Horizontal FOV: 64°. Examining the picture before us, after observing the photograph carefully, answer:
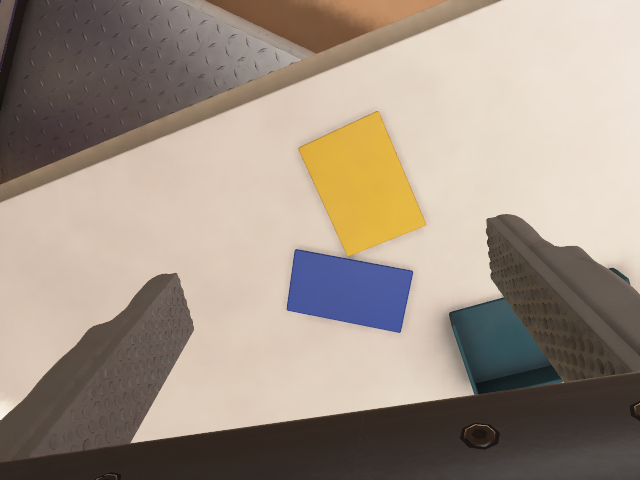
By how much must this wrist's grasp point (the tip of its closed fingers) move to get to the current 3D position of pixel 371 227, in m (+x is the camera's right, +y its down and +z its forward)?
(0.034, -0.022, 0.195)

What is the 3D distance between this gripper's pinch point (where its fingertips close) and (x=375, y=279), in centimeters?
20.9

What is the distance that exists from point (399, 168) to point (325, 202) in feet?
0.195

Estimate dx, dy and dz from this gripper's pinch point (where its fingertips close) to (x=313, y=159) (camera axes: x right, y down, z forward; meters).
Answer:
(-0.009, -0.072, 0.189)

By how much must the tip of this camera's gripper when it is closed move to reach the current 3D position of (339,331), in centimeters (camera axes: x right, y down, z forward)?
(1.1, 6.0, 22.4)

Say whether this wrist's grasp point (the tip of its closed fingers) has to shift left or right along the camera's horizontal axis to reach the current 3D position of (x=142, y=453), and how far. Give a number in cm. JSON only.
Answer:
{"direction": "left", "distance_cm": 3.0}

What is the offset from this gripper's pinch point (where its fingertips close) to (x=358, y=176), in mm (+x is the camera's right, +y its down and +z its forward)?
(23, -59, 187)

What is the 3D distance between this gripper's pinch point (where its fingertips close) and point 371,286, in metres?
0.211

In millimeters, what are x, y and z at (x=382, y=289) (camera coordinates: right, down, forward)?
(48, 38, 392)

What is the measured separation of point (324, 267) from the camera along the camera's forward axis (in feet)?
1.293

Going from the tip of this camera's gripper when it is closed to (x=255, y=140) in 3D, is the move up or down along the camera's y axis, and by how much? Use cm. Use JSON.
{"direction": "up", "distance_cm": 8.7}

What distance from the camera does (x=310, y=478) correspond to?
0.063m

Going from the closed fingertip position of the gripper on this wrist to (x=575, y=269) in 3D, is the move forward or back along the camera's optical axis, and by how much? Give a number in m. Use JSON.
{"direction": "back", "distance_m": 0.061}

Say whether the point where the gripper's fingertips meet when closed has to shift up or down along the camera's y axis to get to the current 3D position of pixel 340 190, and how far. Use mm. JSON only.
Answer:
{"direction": "up", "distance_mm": 50}

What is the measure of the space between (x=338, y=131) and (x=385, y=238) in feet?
0.281

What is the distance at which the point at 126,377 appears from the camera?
0.456 ft

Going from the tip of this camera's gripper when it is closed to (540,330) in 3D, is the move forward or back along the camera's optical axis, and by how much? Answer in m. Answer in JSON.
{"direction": "back", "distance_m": 0.050}

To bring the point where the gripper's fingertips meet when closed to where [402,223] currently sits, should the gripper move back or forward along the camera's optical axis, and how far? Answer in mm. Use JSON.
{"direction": "forward", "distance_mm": 191}

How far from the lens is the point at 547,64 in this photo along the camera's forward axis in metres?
0.338
